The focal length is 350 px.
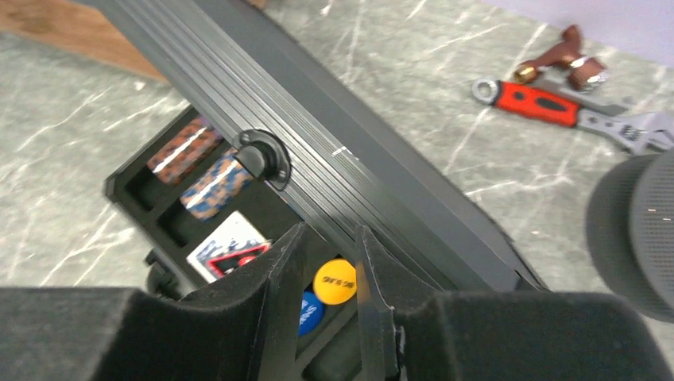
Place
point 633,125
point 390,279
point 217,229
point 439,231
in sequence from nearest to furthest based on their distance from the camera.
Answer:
point 390,279
point 439,231
point 217,229
point 633,125

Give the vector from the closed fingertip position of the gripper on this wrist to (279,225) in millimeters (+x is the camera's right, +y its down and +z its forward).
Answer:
(-58, 18, 198)

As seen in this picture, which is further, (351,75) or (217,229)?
(351,75)

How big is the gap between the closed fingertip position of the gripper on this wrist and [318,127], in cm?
4.7

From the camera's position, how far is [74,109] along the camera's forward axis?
1.373ft

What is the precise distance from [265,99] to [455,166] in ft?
1.014

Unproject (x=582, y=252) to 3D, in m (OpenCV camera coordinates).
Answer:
(0.281, 0.075, 0.401)

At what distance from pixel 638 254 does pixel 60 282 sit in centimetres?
61.3

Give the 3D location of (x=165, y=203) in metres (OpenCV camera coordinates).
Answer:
(-0.181, 0.015, 0.349)

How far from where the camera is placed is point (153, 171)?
370mm

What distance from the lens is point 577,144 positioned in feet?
1.389

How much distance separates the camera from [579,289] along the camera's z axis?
1.295 ft

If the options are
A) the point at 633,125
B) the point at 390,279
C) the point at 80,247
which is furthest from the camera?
the point at 633,125

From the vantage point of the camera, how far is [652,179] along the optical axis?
13.75 inches

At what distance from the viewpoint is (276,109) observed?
159mm

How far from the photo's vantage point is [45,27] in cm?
42.2

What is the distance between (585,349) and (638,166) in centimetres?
49.0

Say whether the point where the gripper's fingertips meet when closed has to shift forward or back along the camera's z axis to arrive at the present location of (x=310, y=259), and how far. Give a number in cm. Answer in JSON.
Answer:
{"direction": "forward", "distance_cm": 19.1}

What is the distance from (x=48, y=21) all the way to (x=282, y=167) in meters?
0.469

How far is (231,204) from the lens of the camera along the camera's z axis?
34.9 centimetres

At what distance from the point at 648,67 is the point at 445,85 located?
27.0 centimetres

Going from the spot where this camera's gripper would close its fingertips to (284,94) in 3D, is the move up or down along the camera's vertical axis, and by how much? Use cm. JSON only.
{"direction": "up", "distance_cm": 6.2}

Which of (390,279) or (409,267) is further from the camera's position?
(409,267)

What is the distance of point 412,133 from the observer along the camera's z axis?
0.422 metres

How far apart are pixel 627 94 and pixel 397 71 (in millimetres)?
296

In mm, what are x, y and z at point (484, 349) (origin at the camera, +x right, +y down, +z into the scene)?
(12, 14, 30)

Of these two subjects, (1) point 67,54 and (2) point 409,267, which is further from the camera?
(1) point 67,54
